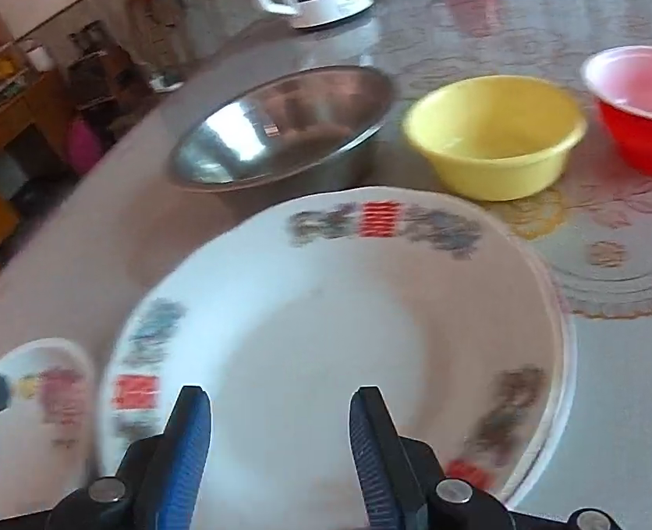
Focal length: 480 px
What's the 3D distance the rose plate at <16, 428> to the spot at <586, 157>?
That's roughly 16.5 in.
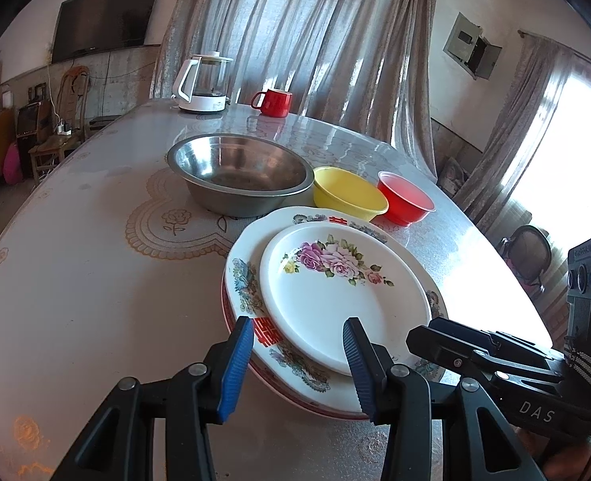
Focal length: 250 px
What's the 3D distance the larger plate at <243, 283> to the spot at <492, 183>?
That's roughly 101.8 in.
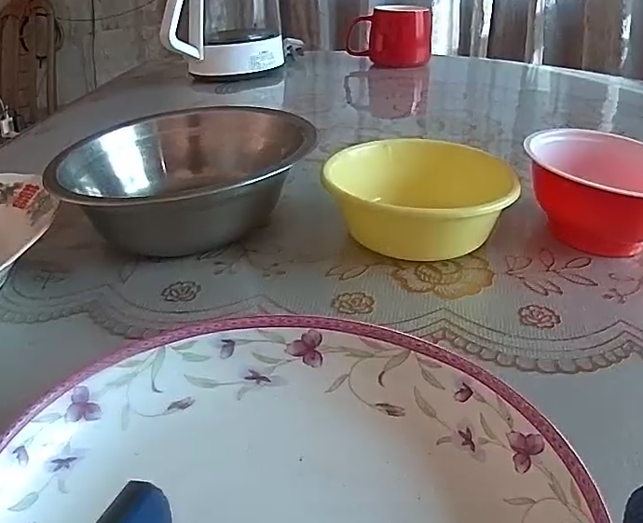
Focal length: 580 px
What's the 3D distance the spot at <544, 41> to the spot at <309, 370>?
That's roughly 71.4 in.
